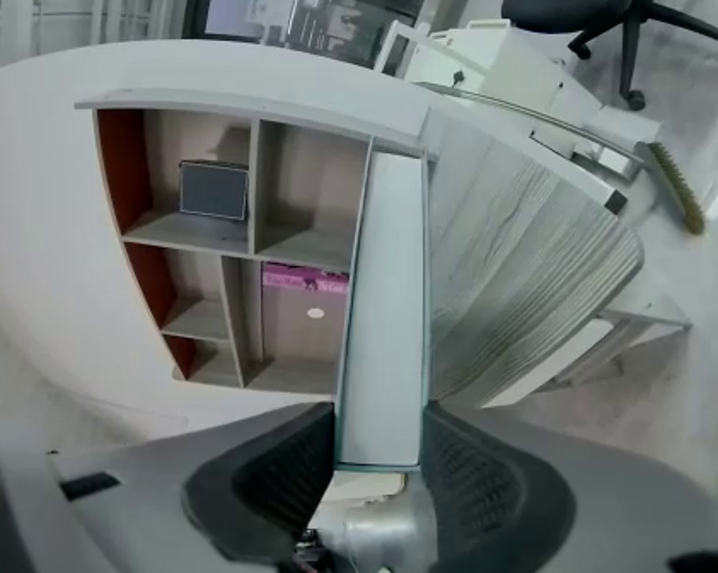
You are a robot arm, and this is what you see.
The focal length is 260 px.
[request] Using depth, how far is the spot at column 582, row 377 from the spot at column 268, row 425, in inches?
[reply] Roughly 22.9 inches in a straight line.
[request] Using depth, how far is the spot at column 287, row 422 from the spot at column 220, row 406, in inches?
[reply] Roughly 60.4 inches in a straight line.
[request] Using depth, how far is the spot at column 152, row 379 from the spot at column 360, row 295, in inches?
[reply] Roughly 56.9 inches in a straight line.
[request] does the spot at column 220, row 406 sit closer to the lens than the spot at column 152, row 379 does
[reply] no
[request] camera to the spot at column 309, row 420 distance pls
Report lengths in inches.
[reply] Approximately 3.7 inches.
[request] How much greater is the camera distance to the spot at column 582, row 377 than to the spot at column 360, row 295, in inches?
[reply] About 10.5 inches.
